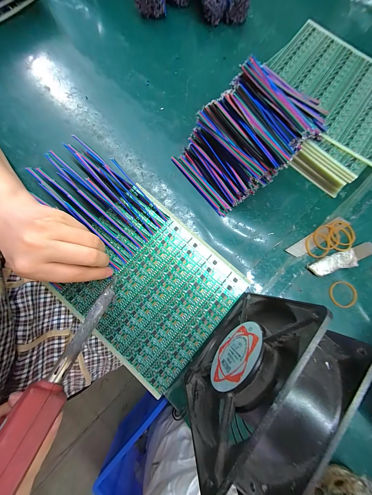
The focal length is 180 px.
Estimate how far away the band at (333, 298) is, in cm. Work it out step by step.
Opposite edges: (328, 294), (357, 294)
Actual span ≈ 3.6 cm
Apparent span = 357 − 328 = 29 px
Distance from the camera = focal length × actual span / apparent span = 180 × 3.6 / 29 = 22.3 cm
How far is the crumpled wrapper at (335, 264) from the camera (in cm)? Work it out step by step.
Opposite edges: (309, 270), (356, 256)
Actual span ≈ 6.3 cm
Apparent span = √((356 − 309)² + (270 − 256)²) = 49 px
Distance from the camera = focal length × actual span / apparent span = 180 × 6.3 / 49 = 23.1 cm
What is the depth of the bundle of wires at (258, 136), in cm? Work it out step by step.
Opposite edges: (210, 205), (316, 99)
Actual span ≈ 18.1 cm
Apparent span = √((316 − 210)² + (205 − 99)²) = 150 px
Distance from the camera = focal length × actual span / apparent span = 180 × 18.1 / 150 = 21.7 cm
